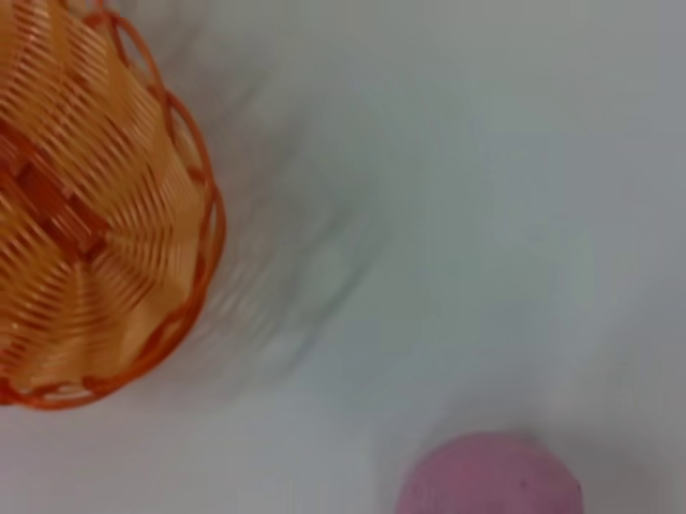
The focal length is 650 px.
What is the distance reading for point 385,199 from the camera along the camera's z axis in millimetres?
229

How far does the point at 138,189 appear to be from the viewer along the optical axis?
0.22 metres

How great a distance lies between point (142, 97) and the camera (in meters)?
0.22

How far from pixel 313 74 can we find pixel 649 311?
0.14 meters

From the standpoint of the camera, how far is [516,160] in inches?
9.01

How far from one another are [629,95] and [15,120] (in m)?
0.22

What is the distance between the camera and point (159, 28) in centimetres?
24.7

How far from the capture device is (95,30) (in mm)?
217

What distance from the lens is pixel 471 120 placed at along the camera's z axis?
23.3 cm

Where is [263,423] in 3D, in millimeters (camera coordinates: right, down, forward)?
(-29, 55, 217)

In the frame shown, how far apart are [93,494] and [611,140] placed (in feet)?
0.70

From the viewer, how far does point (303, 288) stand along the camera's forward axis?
22.5 cm

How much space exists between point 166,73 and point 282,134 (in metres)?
0.05

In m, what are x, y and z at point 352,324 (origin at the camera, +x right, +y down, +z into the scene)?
(0.001, 0.023, 0.221)

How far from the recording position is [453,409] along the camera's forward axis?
0.21m

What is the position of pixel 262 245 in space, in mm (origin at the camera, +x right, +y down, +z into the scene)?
(-31, -5, 229)

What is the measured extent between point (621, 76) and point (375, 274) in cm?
11.2

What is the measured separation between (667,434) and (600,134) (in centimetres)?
10.2
